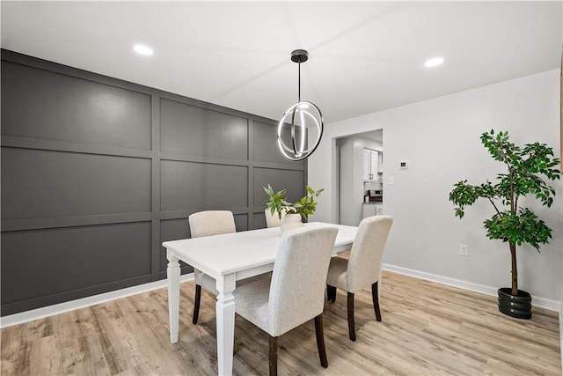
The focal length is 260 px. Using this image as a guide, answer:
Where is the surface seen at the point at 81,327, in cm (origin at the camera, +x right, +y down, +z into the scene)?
(-165, 114, 213)

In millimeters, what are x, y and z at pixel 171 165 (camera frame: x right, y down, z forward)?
(-1310, -263, 3104)

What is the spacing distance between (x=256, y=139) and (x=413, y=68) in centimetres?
231

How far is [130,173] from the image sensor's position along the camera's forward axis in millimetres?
2791

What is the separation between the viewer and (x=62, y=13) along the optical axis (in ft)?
5.62

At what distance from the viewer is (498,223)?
7.52 feet

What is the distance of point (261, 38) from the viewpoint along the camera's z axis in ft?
6.48

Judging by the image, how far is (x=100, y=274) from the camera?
260cm

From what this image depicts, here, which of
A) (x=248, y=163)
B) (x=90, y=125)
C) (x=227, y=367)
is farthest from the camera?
(x=248, y=163)

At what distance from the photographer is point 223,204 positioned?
3.58m

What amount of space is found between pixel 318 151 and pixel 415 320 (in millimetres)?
3058

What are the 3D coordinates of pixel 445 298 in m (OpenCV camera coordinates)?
(1.71, 1.15, 2.70)

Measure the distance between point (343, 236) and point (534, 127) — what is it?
2221mm

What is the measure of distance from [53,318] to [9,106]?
1.84 m

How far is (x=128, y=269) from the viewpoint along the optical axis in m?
2.77

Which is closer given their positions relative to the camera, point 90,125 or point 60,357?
point 60,357

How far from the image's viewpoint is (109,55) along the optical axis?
87.8 inches

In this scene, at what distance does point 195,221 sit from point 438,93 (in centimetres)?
309

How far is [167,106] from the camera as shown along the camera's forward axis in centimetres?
308

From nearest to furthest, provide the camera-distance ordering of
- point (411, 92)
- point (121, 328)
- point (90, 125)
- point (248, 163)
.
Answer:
point (121, 328)
point (90, 125)
point (411, 92)
point (248, 163)

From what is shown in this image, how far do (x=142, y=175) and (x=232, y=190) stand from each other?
1190 millimetres

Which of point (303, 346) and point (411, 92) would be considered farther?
point (411, 92)
